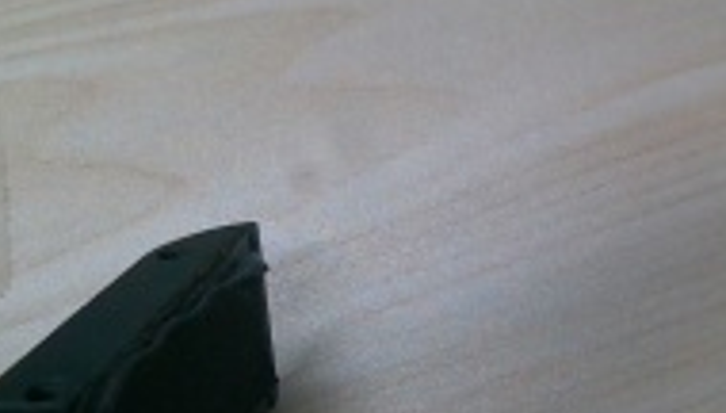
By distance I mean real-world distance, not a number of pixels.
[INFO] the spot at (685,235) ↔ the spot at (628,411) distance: 1.1 inches
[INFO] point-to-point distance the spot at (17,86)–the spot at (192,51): 1.1 inches
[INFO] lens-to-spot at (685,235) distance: 4.5 inches
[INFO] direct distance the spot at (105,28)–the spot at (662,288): 4.0 inches
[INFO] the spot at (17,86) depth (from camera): 5.8 inches
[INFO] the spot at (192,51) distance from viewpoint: 5.7 inches
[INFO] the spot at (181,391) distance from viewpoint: 3.1 inches
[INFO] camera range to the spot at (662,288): 4.4 inches
